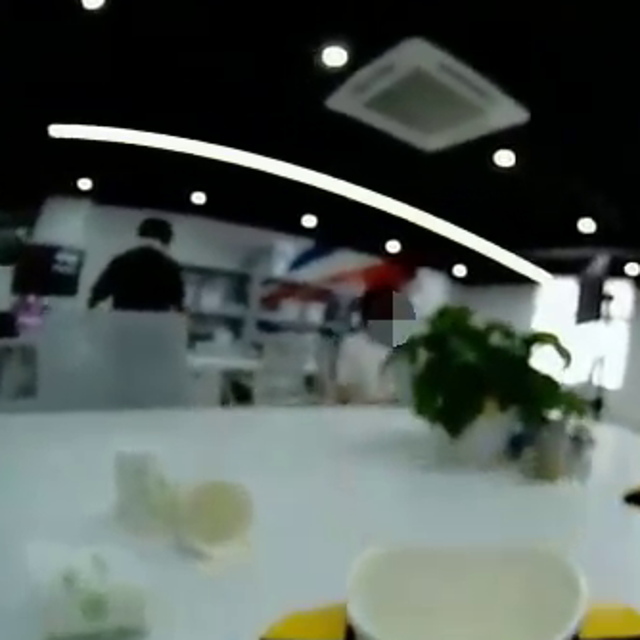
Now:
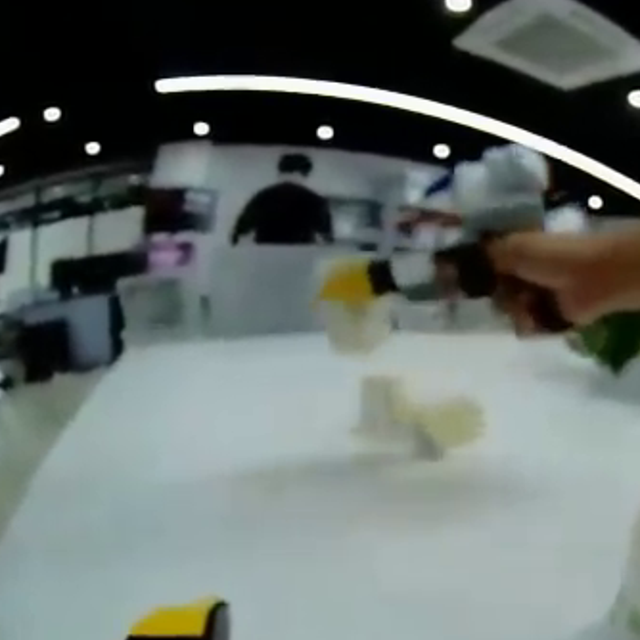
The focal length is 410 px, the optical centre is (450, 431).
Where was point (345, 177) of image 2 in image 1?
[215, 247]
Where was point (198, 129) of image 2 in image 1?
[82, 184]
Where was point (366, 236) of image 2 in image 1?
[232, 311]
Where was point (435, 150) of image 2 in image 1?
[303, 220]
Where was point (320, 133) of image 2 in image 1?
[194, 198]
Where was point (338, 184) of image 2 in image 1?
[207, 255]
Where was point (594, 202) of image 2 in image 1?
[459, 270]
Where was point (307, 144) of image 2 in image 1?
[179, 211]
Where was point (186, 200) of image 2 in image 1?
[56, 260]
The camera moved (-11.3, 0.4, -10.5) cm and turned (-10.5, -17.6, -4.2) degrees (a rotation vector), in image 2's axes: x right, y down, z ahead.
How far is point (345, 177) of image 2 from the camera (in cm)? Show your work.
In image 1: (215, 247)
Lens distortion: too large to triangulate
Estimated depth ≈ 439.8 cm
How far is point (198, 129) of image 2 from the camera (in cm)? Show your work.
In image 1: (82, 184)
Lens distortion: too large to triangulate
Estimated depth ≈ 296.5 cm
